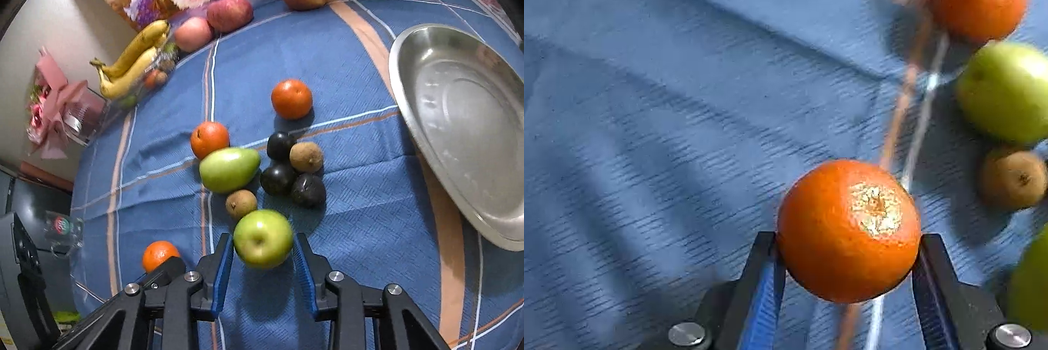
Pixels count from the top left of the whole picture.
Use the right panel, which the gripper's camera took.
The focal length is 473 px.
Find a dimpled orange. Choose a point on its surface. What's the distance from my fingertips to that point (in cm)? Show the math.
Where the fingertips would meet: at (841, 242), depth ≈ 13.1 cm
Dimpled orange: at (849, 228), depth ≈ 10.6 cm
Ahead = object depth − fingertip depth = 10.6 − 13.1 = -2.5 cm
Right of the fingertips ≈ 0.2 cm
Down from the fingertips ≈ -1.0 cm
Straight-line distance = √(ahead² + right² + down²) = √((-2.5)² + 0.2² + (-1.0)²) = 2.7 cm
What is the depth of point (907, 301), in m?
0.162
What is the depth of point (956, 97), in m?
0.187
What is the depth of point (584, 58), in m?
0.151
